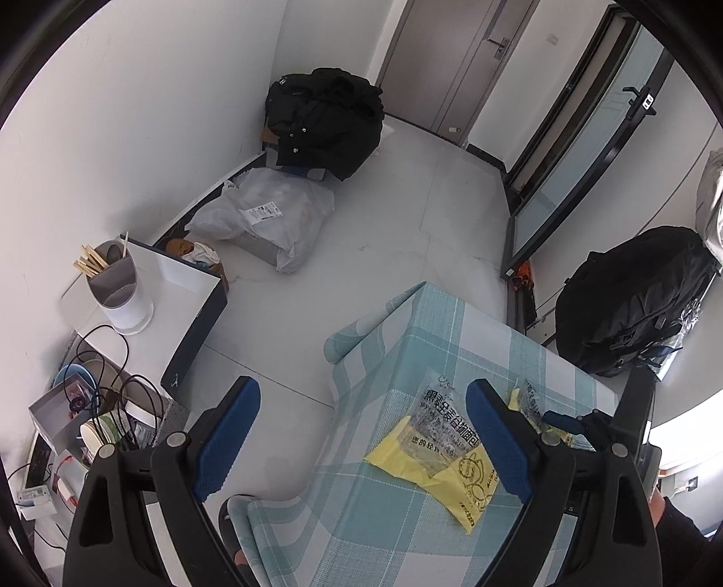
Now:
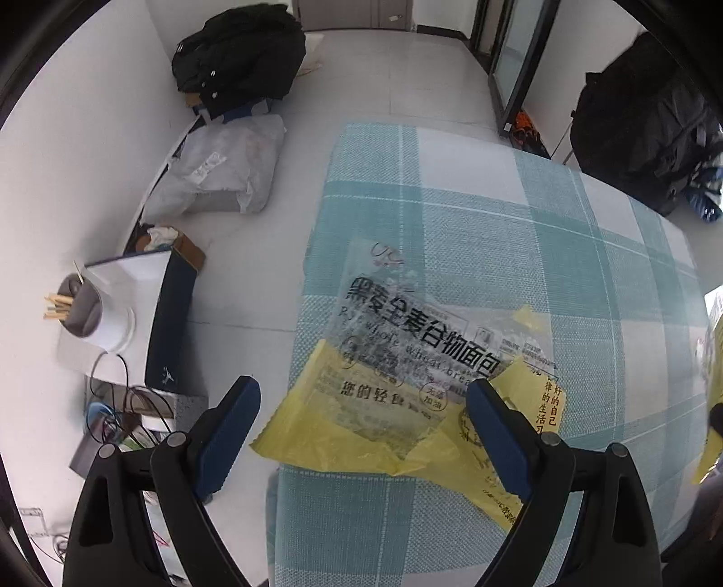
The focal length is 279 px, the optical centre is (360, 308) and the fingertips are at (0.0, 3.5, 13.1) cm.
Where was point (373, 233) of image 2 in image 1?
[432, 367]
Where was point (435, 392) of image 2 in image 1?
[450, 449]
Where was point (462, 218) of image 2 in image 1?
[474, 370]
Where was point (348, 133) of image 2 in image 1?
[428, 295]
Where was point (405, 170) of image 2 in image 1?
[453, 333]
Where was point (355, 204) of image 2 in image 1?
[426, 346]
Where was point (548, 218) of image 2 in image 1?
[517, 378]
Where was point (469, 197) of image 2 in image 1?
[480, 358]
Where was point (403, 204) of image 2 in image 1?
[448, 354]
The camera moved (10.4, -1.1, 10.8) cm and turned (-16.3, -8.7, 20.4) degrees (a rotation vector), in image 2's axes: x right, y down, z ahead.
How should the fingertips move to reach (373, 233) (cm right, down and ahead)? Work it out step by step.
In image 1: (432, 367)
Lens distortion: small
Without the rotation = (432, 367) rotated by (16.3, 8.7, -20.4) degrees = (481, 251)
Shift in x = 481 - 373 = 108 px
Pixels from centre = 481 - 360 = 121 px
Depth = (focal length * move right - pixels from centre * move ahead) / shift = (279 * 10.4 - 121 * 10.8) / 108 = (2901.6 - 1306.8) / 108 = 1594.8 / 108 = 14.8 cm
Right of the camera = (x - centre x) * depth / focal length = (373 - 360) * 14.8 / 279 = 0.7 cm
Down from the camera = (y - centre y) * depth / focal length = (233 - 308) * 14.8 / 279 = -4.0 cm
Offset = (right, down, depth) - fingertips = (0.7, -4.0, 14.8) - (0.0, 3.5, 13.1) = (0.7, -7.5, 1.7) cm
Between the fingers? no
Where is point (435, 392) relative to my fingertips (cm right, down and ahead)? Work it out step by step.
In image 1: (450, 449)
Lens distortion: too large to triangulate
Depth ≈ 10.5 cm
Right of the camera ≈ 3.0 cm
Down from the camera ≈ 3.4 cm
Offset = (right, down, depth) - fingertips = (3.0, 3.4, 10.5) - (0.0, 3.5, 13.1) = (3.0, -0.1, -2.6) cm
Between the fingers? maybe
